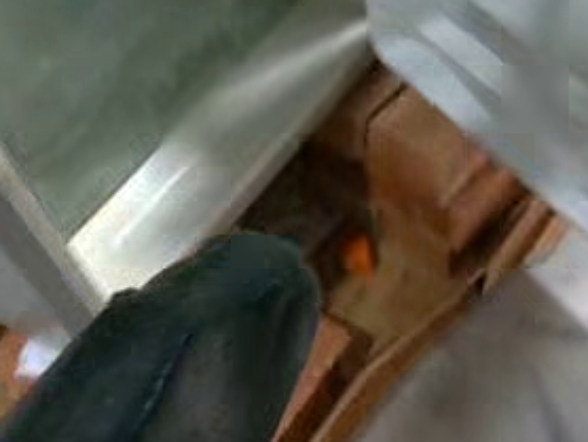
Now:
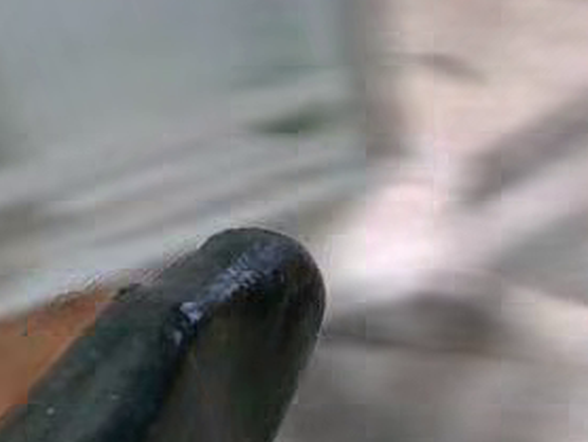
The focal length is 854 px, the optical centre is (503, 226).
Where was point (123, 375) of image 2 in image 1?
on the gripper
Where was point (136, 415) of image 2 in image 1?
on the gripper
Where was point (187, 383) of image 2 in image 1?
on the gripper
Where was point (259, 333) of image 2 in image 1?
on the gripper
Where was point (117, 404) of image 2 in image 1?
on the gripper
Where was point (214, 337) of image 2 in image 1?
on the gripper
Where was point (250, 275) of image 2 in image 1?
on the gripper
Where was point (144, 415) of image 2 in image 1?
on the gripper
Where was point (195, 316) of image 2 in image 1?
on the gripper
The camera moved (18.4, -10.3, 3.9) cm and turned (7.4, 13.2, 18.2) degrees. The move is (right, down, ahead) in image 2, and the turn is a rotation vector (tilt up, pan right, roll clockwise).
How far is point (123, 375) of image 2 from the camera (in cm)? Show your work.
Same point in image 1: it moves with the camera, so can't triangulate
Estimated depth ≈ 6.5 cm
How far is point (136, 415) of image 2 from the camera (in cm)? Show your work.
Same point in image 1: it moves with the camera, so can't triangulate
Estimated depth ≈ 6.2 cm
